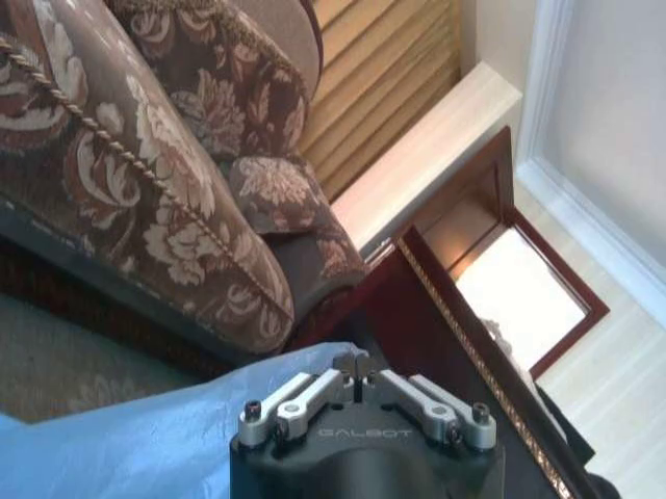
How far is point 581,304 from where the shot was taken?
2.680 meters

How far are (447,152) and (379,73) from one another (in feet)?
2.760

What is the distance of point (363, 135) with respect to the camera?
132.97 inches

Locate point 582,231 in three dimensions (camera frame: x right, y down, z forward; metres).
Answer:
(2.088, -0.134, 2.872)

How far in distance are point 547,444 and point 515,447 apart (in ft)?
0.154

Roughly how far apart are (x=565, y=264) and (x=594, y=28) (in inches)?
52.98

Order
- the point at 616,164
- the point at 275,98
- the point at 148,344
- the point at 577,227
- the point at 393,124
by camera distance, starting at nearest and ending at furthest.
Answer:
1. the point at 148,344
2. the point at 275,98
3. the point at 616,164
4. the point at 577,227
5. the point at 393,124

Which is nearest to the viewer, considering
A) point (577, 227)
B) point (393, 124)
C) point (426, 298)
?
point (426, 298)

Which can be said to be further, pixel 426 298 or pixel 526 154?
pixel 526 154

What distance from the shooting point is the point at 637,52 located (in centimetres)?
203.2

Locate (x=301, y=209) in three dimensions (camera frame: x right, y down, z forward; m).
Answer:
(-0.143, -0.126, 1.332)

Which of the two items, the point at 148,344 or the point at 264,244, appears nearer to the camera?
the point at 148,344

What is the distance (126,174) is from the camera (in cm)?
62.3

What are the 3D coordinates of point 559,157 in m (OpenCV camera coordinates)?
(1.943, -0.623, 2.951)

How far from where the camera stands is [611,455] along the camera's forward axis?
230.8cm

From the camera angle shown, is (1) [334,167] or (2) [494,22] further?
(1) [334,167]

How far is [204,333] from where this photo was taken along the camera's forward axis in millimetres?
1072

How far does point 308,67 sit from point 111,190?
4.689ft

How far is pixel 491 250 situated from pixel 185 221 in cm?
296.0

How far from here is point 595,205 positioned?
2841 millimetres

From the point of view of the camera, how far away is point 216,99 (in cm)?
126.6

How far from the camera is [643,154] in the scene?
227.5 centimetres

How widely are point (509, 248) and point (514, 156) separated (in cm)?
65.9
